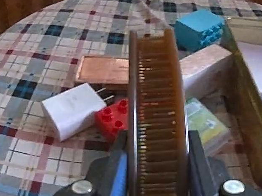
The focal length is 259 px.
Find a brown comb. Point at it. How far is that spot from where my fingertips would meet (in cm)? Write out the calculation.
Where the fingertips would meet: pixel (156, 141), depth ≈ 13.1 cm
Brown comb: pixel (159, 117), depth ≈ 10.7 cm
Forward = object depth - fingertip depth = 10.7 - 13.1 = -2.4 cm
Right of the fingertips ≈ 0.1 cm
Down from the fingertips ≈ -1.6 cm
Distance = √(forward² + right² + down²) = √((-2.4)² + 0.1² + (-1.6)²) = 2.9 cm
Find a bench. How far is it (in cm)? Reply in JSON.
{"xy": [4, 122], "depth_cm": 19.5}
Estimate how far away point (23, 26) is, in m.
0.309
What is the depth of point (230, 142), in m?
0.218
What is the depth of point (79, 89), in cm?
22.0
